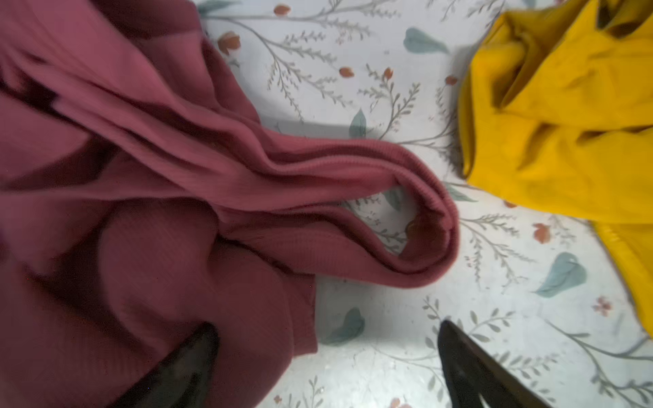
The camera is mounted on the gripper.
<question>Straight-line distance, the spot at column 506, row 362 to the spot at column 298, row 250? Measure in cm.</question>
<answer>13.0</answer>
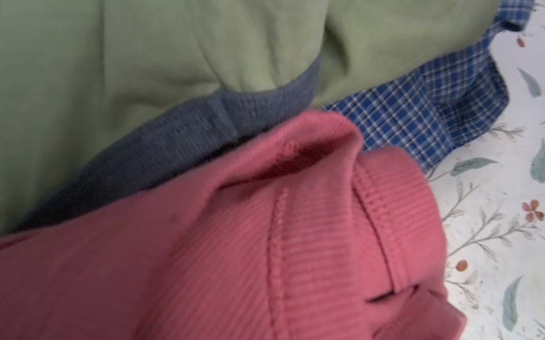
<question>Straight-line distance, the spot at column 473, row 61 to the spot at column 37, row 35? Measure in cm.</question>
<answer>16.8</answer>
